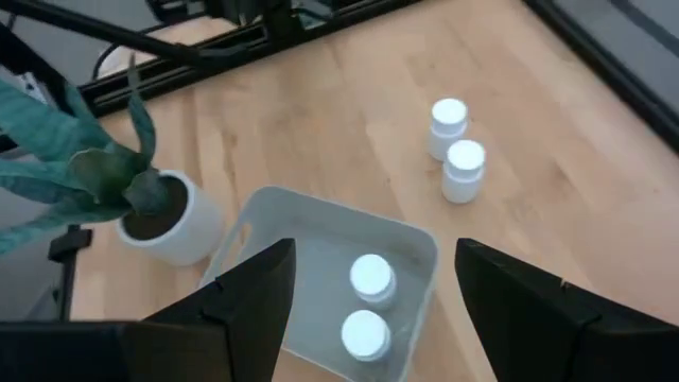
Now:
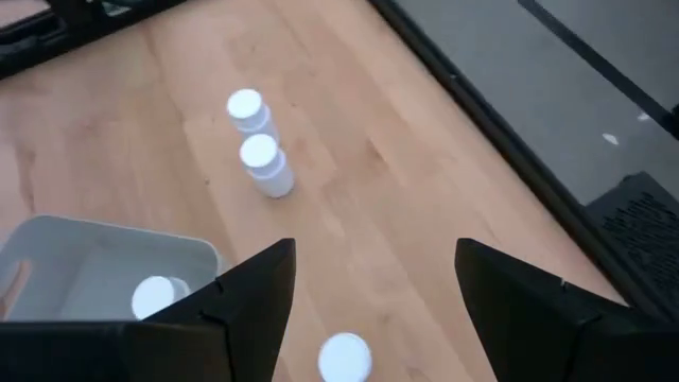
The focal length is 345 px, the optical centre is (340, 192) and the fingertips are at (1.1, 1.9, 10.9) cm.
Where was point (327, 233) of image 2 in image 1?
[511, 245]
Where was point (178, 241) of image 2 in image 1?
[400, 227]
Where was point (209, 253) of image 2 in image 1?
[430, 243]
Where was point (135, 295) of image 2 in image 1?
[352, 269]
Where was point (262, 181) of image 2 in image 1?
[457, 185]
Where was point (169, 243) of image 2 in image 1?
[387, 228]
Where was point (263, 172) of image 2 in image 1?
[467, 175]
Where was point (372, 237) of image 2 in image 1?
[561, 255]
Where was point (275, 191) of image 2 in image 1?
[458, 197]
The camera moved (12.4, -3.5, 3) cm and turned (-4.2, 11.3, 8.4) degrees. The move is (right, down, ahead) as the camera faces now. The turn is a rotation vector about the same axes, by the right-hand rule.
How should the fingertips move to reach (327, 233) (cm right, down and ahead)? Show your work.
In image 1: (511, 245)
Lens distortion: small
Corrected for the turn = (511, 245) rotated by (4.2, -11.3, -8.4) degrees = (436, 198)
Shift in x = 436 - 327 = 109 px
Pixels from centre = 436 - 340 = 96 px
Depth = (focal length * move right - pixels from centre * move ahead) / shift = (345 * 12.4 - 96 * 3) / 109 = (4278 - 288) / 109 = 3990 / 109 = 36.6 cm
Right of the camera = (x - centre x) * depth / focal length = (327 - 340) * 36.6 / 345 = -1.4 cm
Down from the camera = (y - centre y) * depth / focal length = (233 - 192) * 36.6 / 345 = 4.3 cm
From the fingertips = (right, down, depth) - fingertips = (-1.4, 4.3, 36.6) - (1.1, 1.9, 10.9) = (-2.5, 2.4, 25.7) cm
Between the fingers? no
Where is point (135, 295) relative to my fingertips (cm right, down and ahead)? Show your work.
In image 1: (352, 269)
Lens distortion: small
Corrected for the turn = (352, 269) rotated by (4.2, -11.3, -8.4) degrees = (293, 246)
Shift in x = 293 - 135 = 158 px
Pixels from centre = 293 - 340 = -47 px
Depth = (focal length * move right - pixels from centre * move ahead) / shift = (345 * 12.4 - (-47) * 3) / 158 = (4278 - (-141)) / 158 = 4419 / 158 = 28.0 cm
Right of the camera ~ -16.9 cm
Down from the camera ~ 8.5 cm
From the fingertips = (right, down, depth) - fingertips = (-16.9, 8.5, 28.0) - (1.1, 1.9, 10.9) = (-18.0, 6.6, 17.1) cm
Between the fingers? no
